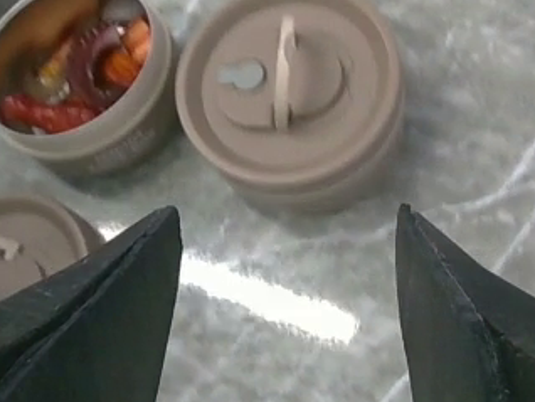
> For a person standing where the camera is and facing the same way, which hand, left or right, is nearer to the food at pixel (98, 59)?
Left
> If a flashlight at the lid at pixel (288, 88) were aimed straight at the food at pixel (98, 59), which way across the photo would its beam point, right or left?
Left
